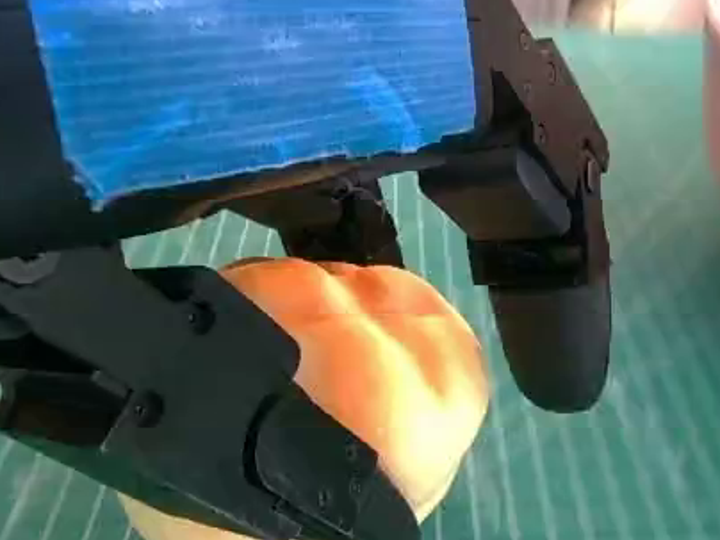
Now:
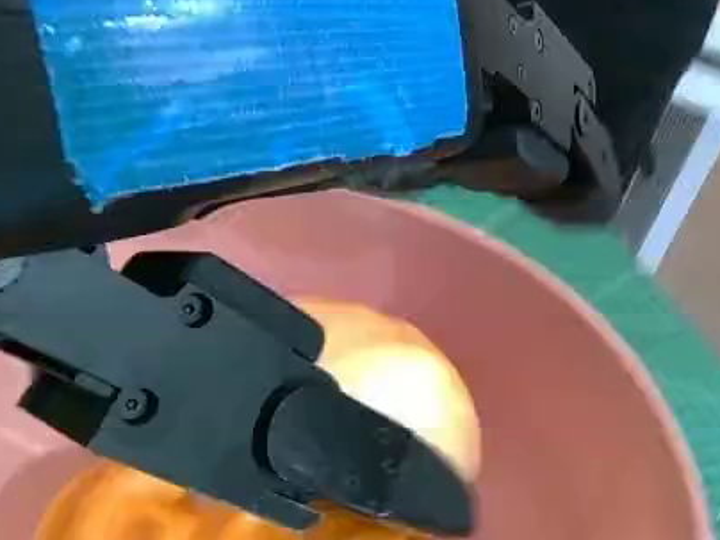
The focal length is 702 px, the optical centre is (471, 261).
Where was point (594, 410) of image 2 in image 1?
out of view
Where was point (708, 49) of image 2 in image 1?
out of view
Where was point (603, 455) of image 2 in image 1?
out of view
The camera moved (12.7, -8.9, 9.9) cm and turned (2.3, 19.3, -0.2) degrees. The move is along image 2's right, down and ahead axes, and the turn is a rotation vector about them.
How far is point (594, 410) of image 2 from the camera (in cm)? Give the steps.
Same point in image 1: out of view, so can't triangulate
Depth by eye ~ 21.2 cm
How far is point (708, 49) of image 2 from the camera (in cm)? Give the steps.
Same point in image 1: out of view, so can't triangulate
Depth by eye ~ 86.0 cm
